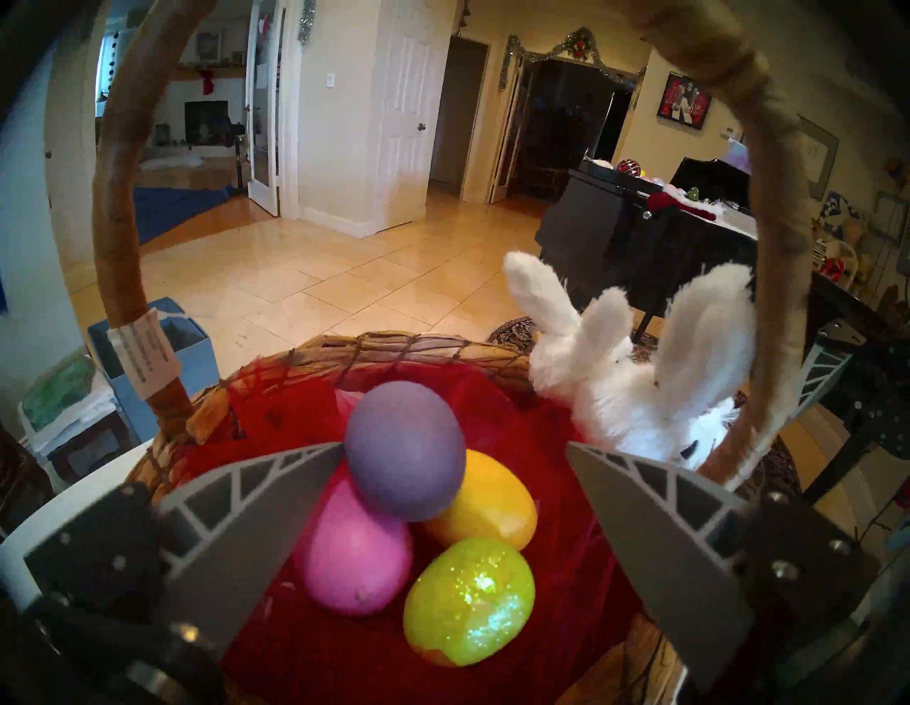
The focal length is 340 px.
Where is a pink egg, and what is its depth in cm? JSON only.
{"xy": [352, 564], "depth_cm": 9.0}
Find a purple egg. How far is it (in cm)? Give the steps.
Position in the image: (402, 436)
Edges: (350, 470), (461, 432)
Apparent size = sqrt((461 - 350)^2 + (470 - 432)^2) = 117 px
True size ≈ 3.5 cm
Distance from the camera = focal length * true size / apparent size = 340 * 3.5 / 117 = 10.2 cm
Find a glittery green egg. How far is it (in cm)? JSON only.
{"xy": [469, 603], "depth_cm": 8.9}
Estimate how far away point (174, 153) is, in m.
3.778
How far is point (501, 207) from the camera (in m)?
4.753
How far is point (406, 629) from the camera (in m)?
0.090
